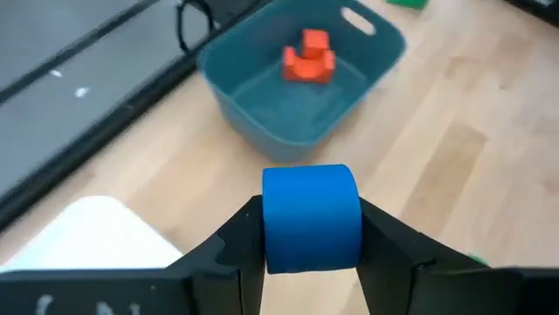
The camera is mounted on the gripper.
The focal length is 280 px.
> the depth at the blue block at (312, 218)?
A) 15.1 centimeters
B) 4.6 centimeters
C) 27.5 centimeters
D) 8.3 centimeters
D
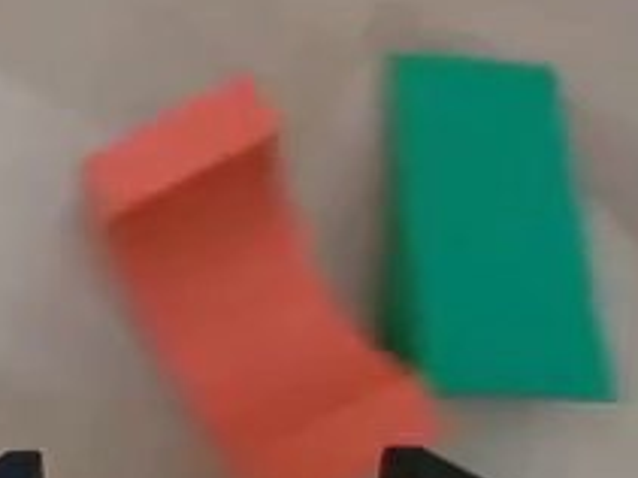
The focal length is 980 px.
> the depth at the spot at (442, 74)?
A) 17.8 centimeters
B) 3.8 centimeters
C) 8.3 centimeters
A
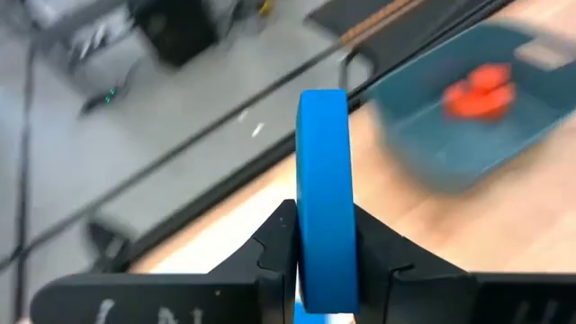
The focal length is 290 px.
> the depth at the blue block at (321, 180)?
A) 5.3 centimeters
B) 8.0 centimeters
B
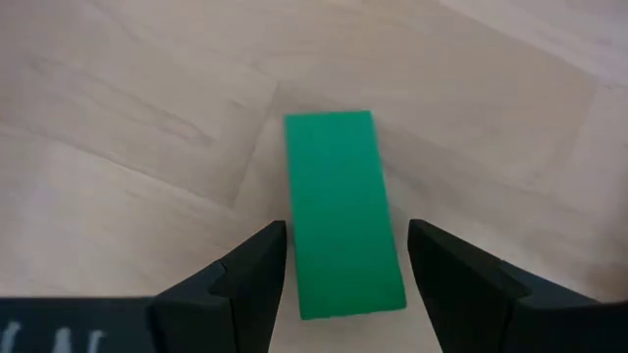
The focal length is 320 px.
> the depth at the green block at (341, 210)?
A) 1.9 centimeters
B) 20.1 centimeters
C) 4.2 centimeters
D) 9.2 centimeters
D
